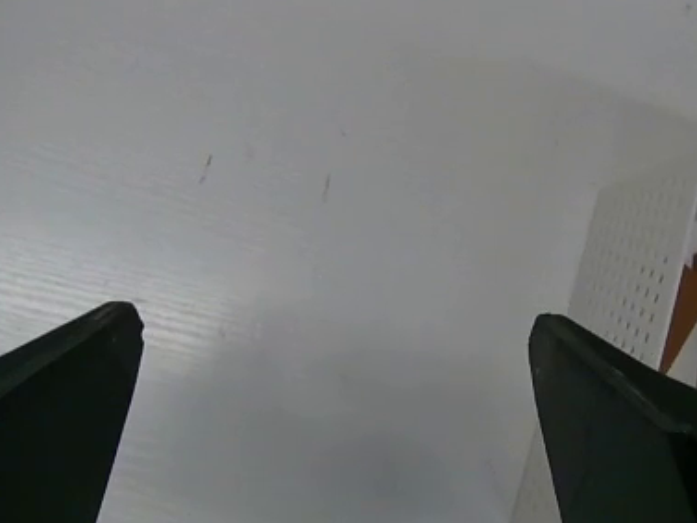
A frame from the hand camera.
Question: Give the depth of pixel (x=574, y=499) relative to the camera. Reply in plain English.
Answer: 11.9 cm from the camera.

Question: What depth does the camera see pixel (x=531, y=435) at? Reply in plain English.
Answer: Looks like 39.2 cm.

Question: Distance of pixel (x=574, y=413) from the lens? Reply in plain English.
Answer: Depth: 11.8 cm.

